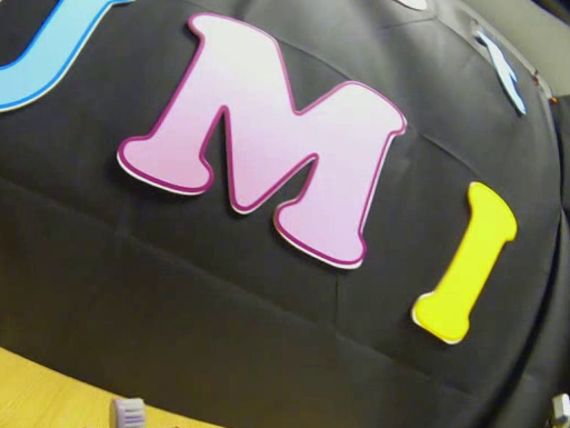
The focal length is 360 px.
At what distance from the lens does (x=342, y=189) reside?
0.507 meters

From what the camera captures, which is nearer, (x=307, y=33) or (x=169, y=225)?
(x=169, y=225)

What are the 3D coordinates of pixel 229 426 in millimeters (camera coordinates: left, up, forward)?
(59, -369, 462)

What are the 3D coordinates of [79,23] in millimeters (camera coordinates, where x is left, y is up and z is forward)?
(236, 317, 373)

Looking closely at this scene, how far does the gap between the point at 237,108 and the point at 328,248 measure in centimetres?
24.2

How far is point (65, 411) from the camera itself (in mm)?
286

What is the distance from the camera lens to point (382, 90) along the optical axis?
55.0cm

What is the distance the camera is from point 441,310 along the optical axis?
1.882 feet

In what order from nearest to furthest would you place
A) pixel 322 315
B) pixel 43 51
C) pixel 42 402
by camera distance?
pixel 42 402 < pixel 43 51 < pixel 322 315

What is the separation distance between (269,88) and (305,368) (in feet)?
1.499

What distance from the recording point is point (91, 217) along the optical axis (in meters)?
0.385

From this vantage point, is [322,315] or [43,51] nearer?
[43,51]

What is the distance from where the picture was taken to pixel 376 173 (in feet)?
1.740

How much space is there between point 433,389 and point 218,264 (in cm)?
53.0

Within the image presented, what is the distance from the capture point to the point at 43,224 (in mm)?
364

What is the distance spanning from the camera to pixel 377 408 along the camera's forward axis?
21.52 inches

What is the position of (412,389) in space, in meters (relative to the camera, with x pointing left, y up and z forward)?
(-0.275, -0.338, 0.575)

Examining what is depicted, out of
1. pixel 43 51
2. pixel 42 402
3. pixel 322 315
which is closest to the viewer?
pixel 42 402

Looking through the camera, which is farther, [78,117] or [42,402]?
[78,117]

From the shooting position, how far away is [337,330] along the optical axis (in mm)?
510

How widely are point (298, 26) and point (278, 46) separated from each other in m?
0.069

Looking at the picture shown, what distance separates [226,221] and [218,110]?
164mm

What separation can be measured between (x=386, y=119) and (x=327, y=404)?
514 millimetres
